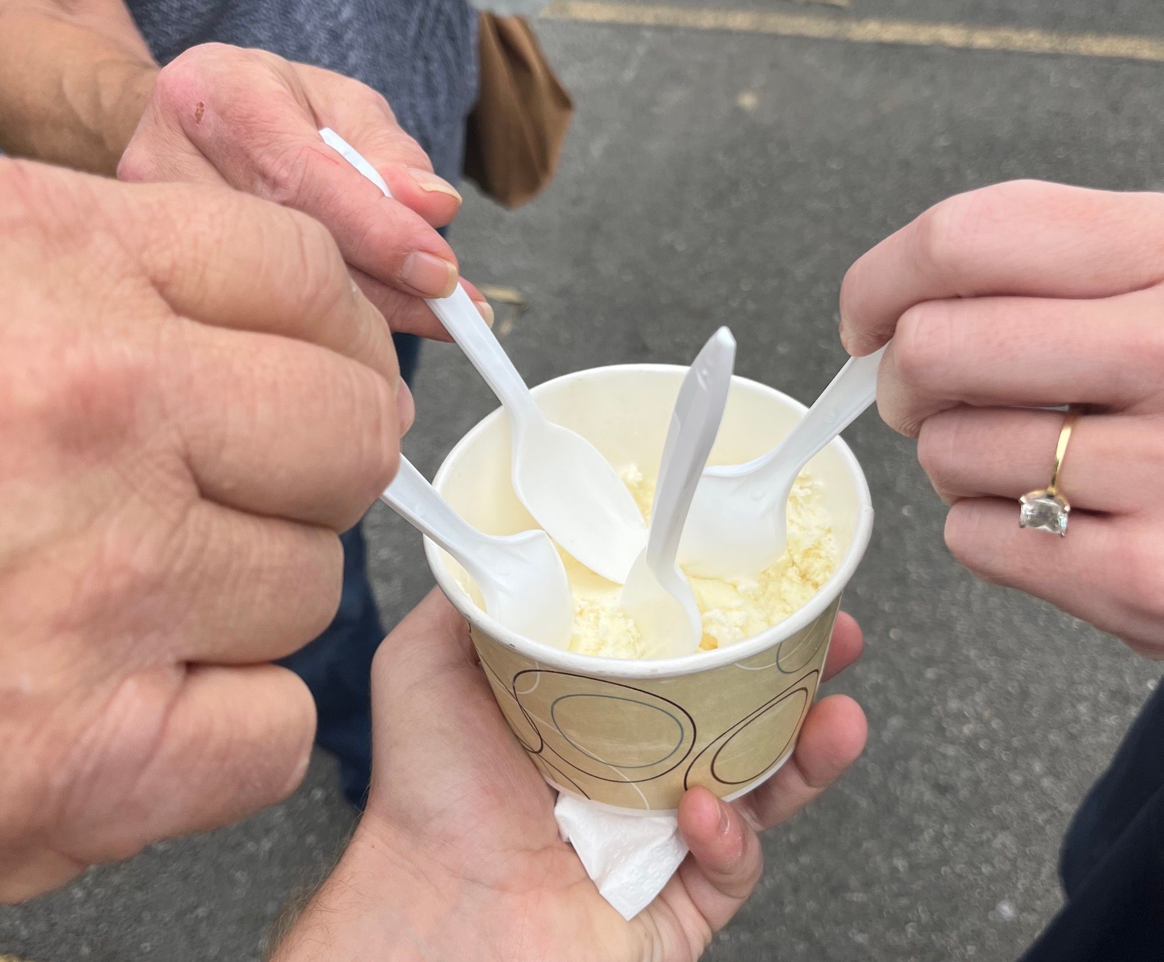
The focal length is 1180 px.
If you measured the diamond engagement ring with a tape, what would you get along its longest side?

2.2 cm

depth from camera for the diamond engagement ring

20.9 cm

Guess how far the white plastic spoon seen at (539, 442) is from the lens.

27.9 cm

